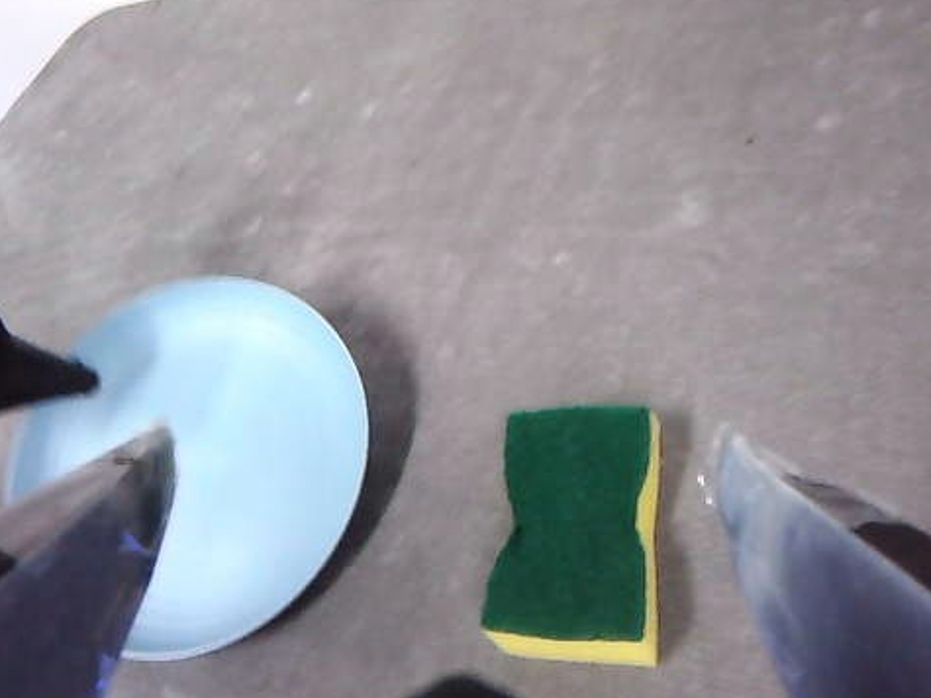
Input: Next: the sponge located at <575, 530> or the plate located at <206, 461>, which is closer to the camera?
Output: The sponge
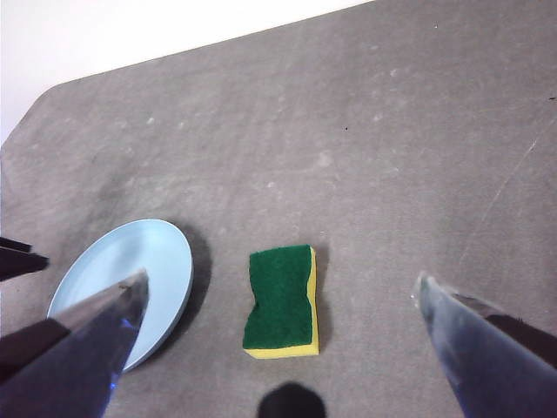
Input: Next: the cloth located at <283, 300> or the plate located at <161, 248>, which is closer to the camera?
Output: The cloth
